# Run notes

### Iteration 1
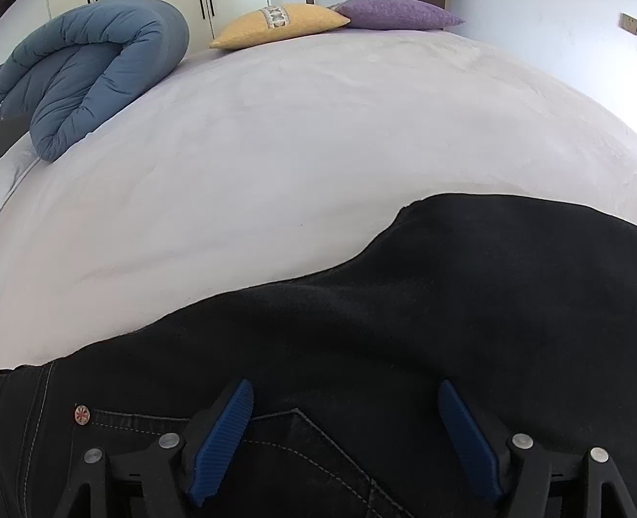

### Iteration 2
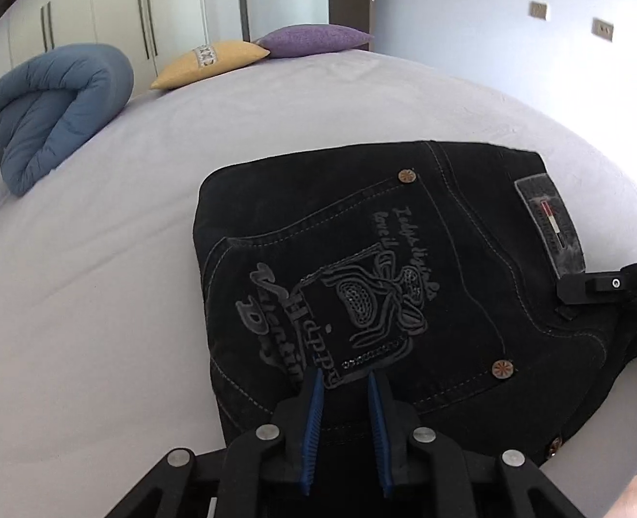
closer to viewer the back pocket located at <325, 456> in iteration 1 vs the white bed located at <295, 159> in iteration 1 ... The back pocket
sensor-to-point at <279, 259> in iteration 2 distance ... 0.157m
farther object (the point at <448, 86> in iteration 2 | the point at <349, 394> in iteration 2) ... The point at <448, 86> in iteration 2
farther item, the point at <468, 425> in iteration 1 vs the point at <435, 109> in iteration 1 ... The point at <435, 109> in iteration 1
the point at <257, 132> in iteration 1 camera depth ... 0.278m
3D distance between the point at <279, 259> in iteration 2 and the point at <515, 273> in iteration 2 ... 0.131m
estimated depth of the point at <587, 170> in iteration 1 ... 0.203m
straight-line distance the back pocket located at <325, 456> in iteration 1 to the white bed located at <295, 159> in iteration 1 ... 0.207m
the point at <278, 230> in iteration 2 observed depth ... 0.170m
